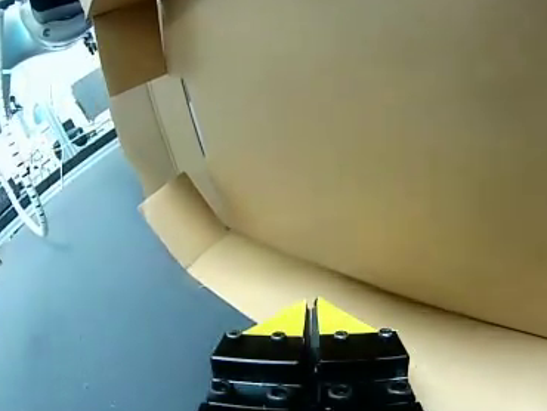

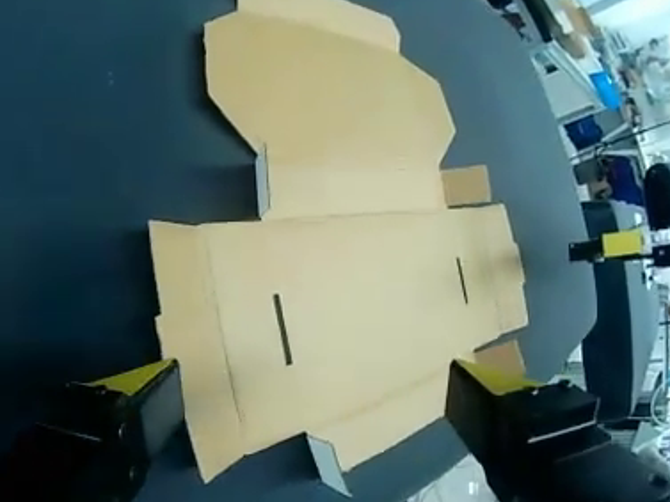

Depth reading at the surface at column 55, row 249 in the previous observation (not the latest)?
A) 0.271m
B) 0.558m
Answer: A) 0.271m
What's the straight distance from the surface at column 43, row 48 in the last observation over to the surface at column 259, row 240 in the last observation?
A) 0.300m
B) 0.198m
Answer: B) 0.198m
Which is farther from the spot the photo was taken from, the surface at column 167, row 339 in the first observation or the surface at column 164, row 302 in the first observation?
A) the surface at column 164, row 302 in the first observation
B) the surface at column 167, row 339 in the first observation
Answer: A) the surface at column 164, row 302 in the first observation
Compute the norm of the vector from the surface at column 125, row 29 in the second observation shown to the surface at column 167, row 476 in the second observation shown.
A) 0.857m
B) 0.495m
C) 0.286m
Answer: C) 0.286m
